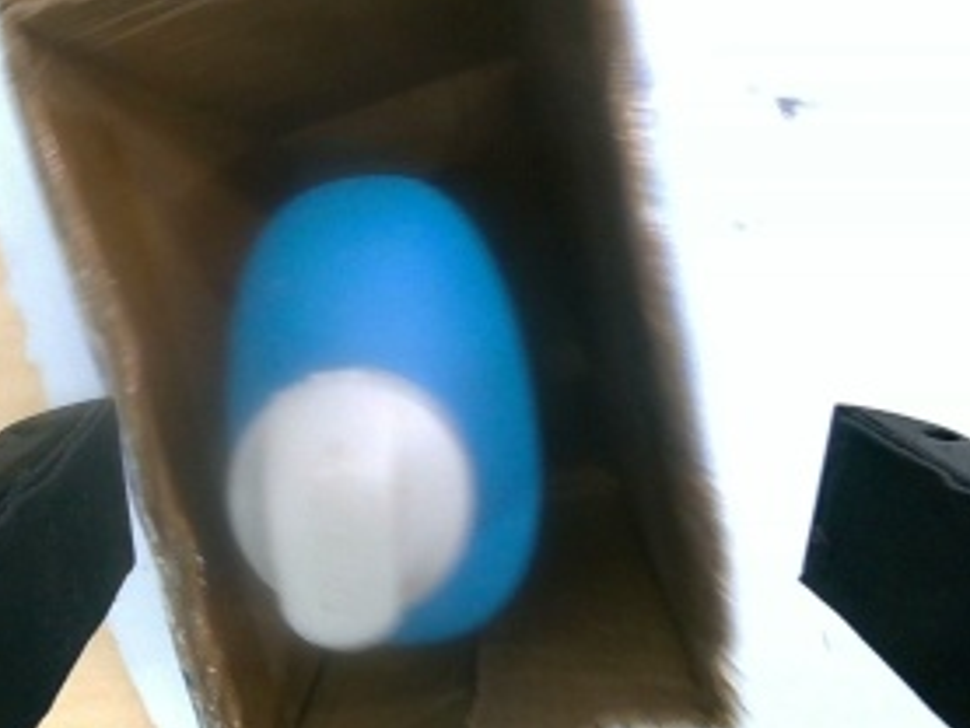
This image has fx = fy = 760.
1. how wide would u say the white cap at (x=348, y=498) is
Roughly 3.3 centimeters
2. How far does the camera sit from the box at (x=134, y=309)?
Roughly 14.2 centimeters
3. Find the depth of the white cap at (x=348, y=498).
Roughly 9.6 centimeters
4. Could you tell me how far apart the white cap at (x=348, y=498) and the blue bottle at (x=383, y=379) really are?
Roughly 1.7 centimeters
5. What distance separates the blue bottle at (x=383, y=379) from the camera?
Roughly 10.1 centimeters
